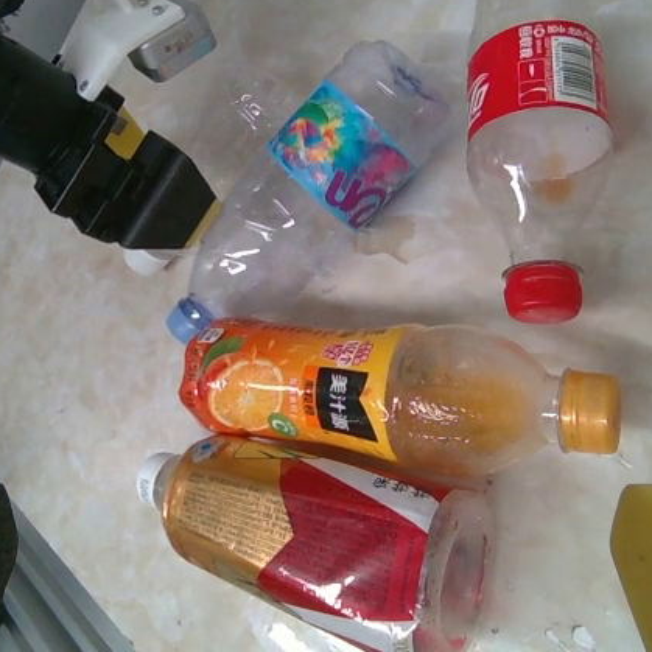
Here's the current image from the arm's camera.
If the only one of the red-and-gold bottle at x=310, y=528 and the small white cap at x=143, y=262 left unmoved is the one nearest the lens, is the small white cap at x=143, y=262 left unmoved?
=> no
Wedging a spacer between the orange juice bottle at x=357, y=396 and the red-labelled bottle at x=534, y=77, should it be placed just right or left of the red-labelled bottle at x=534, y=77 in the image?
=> left
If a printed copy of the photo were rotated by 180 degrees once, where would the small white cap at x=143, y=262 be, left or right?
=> right
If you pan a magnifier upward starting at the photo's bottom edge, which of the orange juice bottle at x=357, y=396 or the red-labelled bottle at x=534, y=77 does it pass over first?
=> the orange juice bottle
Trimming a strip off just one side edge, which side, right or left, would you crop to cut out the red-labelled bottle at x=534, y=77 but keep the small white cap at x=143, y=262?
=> right
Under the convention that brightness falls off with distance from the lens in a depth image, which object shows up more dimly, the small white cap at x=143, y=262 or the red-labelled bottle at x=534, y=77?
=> the small white cap
